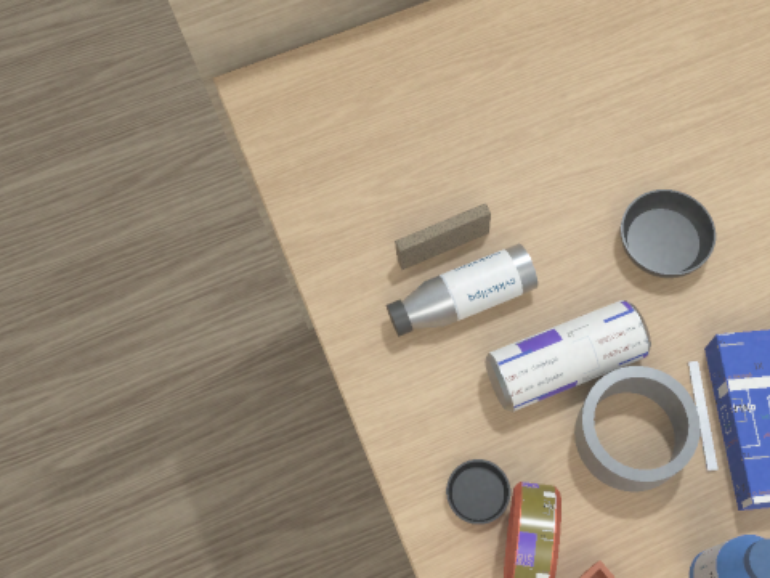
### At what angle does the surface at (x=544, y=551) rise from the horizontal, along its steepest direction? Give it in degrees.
18

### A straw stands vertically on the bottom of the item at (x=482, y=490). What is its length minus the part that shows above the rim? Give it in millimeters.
10

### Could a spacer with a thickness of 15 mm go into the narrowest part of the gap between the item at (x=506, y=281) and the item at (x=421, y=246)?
yes

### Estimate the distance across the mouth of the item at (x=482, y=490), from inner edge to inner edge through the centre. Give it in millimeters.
49

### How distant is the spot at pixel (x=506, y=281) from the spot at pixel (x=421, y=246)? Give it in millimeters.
82

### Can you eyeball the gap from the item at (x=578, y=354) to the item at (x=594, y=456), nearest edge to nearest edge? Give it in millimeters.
5

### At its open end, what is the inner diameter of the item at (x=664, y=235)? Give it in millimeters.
81

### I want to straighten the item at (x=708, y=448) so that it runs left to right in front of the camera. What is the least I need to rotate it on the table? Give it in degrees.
87

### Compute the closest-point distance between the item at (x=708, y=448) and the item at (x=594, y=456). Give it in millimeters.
12

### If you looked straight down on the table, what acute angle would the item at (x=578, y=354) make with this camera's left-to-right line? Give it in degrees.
21

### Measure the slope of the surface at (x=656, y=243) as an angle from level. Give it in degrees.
0

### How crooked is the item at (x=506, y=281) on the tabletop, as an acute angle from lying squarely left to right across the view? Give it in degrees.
22

